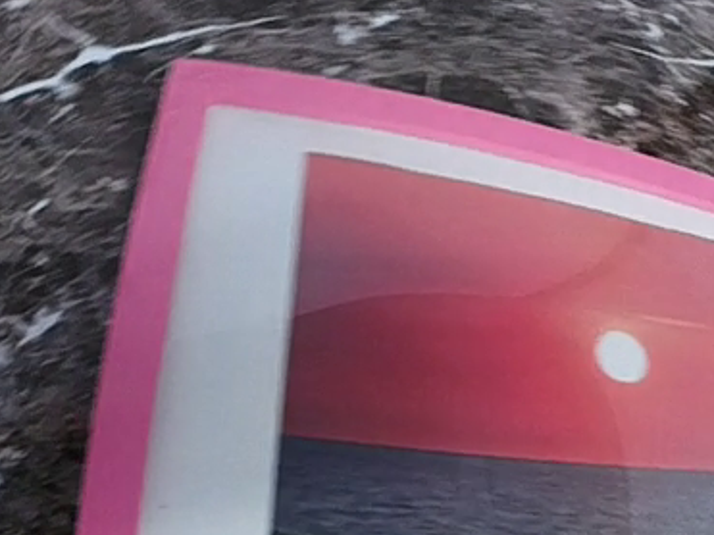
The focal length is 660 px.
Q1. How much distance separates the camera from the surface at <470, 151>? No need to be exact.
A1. Around 32 cm.

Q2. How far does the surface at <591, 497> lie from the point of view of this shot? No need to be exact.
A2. Around 25 cm.

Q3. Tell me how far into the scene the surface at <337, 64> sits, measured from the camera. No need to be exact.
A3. Around 34 cm.

